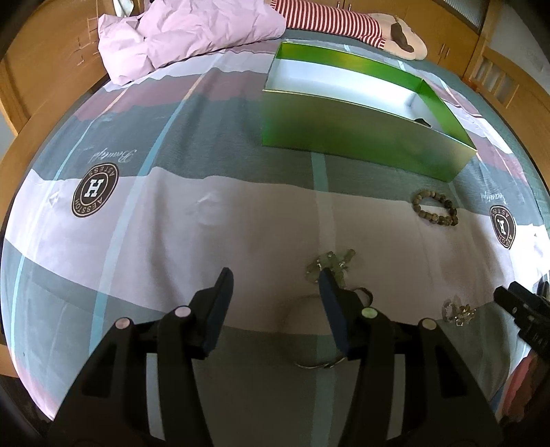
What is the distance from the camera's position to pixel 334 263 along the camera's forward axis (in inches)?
6.56

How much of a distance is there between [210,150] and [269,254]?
0.135 meters

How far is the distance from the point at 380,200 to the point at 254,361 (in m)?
0.190

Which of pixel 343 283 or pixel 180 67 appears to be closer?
pixel 343 283

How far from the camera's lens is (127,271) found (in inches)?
5.79

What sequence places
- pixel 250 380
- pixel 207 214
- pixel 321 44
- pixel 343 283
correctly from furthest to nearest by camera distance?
pixel 321 44 > pixel 207 214 > pixel 343 283 > pixel 250 380

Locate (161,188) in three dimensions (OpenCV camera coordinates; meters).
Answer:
(-0.112, -0.029, 0.187)

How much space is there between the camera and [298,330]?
14.0cm

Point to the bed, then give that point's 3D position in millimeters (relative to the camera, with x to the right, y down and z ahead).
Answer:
(240,224), at (-29, 5, 178)

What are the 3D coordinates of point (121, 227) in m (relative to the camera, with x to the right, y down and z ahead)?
(-0.151, 0.009, 0.168)

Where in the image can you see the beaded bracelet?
(436, 208)

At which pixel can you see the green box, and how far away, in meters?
[361,144], 0.208 meters

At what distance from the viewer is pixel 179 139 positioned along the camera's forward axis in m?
0.224

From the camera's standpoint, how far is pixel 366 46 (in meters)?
0.588

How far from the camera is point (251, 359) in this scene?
0.126 metres

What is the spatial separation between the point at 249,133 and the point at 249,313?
0.195 metres

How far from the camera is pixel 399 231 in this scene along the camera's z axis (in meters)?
0.185

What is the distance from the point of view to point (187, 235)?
169mm

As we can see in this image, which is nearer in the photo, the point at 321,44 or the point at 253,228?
the point at 253,228

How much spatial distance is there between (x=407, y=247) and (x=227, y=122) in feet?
0.825
